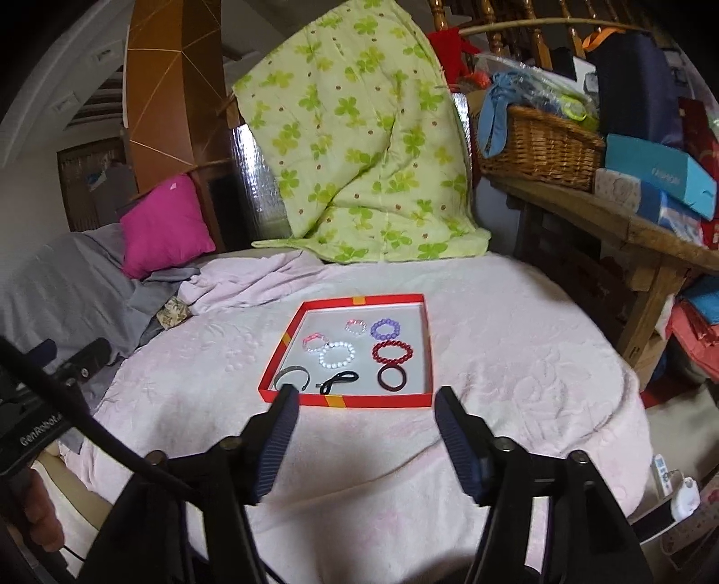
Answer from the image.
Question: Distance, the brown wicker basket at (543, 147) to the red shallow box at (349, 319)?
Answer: 69.3 cm

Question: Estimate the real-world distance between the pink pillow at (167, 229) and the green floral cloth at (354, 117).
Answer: 79.0 cm

